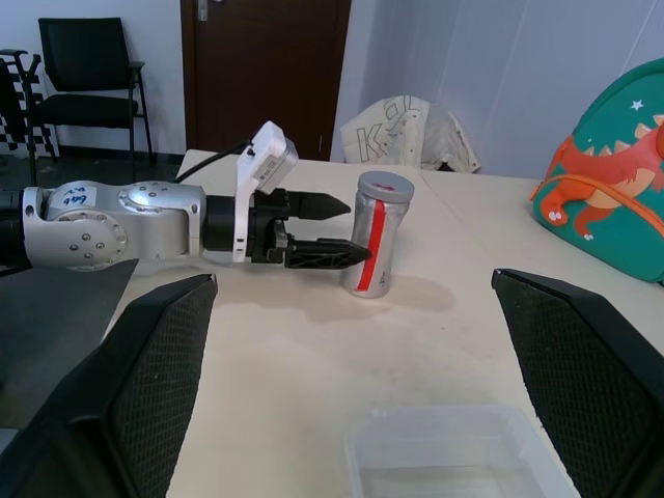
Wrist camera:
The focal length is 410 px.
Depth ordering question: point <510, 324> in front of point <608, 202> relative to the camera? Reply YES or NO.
YES

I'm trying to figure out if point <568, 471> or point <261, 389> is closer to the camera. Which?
point <568, 471>

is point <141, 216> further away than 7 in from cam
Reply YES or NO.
YES

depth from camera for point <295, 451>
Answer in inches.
9.6 in

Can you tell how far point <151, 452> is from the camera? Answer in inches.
2.5 in

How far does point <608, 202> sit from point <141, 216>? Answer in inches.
21.2 in

